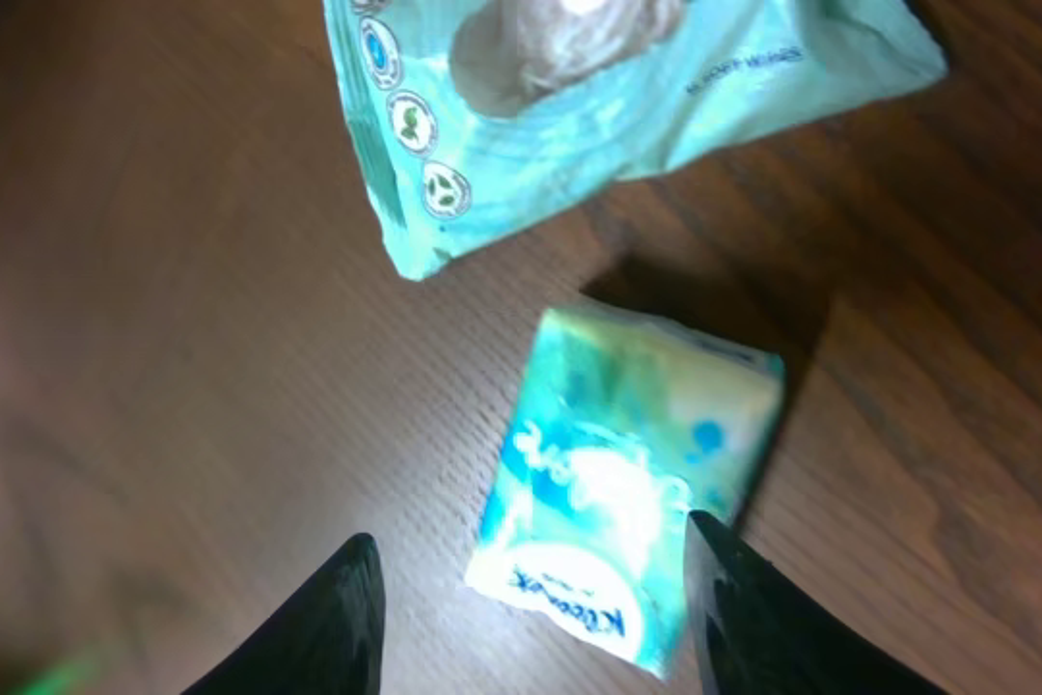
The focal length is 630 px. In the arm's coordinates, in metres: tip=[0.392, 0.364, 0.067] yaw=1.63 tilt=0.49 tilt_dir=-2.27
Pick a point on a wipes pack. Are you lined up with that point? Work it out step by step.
Wipes pack: at (647, 404)
Where the gripper would land: (582, 491)
Error right in the picture ≈ 0.013 m
Error up in the picture ≈ 0.019 m
Picture right, in the arm's axes = (cos(yaw), sin(yaw)) = (cos(1.63), sin(1.63)) = (-0.059, 0.998)
Picture up, in the arm's axes = (-sin(yaw), cos(yaw)) = (-0.998, -0.059)
Move = error right * picture right + error up * picture up = 0.013 * (-0.059, 0.998) + 0.019 * (-0.998, -0.059) = (-0.020, 0.012) m
Goal = tip + move = (0.392, 0.364) + (-0.020, 0.012) = (0.372, 0.376) m
Length of the move = sqrt((-0.020)^2 + 0.012^2) = 0.023 m
Lined up (within 0.02 m)? 0.023 >= 0.02, so no
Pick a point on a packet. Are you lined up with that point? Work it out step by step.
Packet: at (523, 103)
Where the gripper would land: (582, 491)
Error right in the picture ≈ -0.010 m
Error up in the picture ≈ 0.079 m
Picture right, in the arm's axes = (cos(yaw), sin(yaw)) = (cos(1.63), sin(1.63)) = (-0.059, 0.998)
Picture up, in the arm's axes = (-sin(yaw), cos(yaw)) = (-0.998, -0.059)
Move = error right * picture right + error up * picture up = -0.010 * (-0.059, 0.998) + 0.079 * (-0.998, -0.059) = (-0.078, -0.015) m
Goal = tip + move = (0.392, 0.364) + (-0.078, -0.015) = (0.314, 0.349) m
Length of the move = sqrt((-0.078)^2 + (-0.015)^2) = 0.079 m
Lined up (within 0.02 m)? 0.079 >= 0.02, so no
